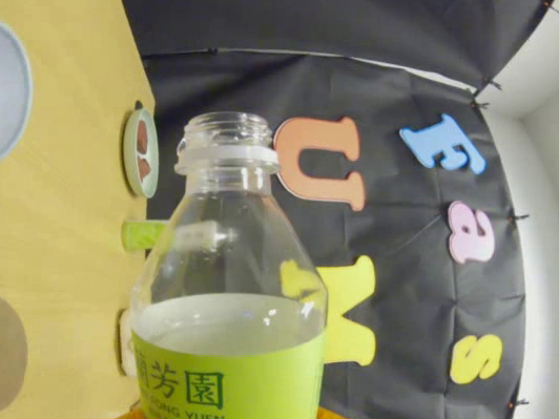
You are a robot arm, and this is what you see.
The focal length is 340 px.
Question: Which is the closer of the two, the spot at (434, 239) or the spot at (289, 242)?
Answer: the spot at (289, 242)

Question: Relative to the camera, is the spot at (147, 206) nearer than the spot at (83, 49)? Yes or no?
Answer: no

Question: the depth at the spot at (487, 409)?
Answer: 865 millimeters

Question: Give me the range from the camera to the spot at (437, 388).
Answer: 861 millimeters

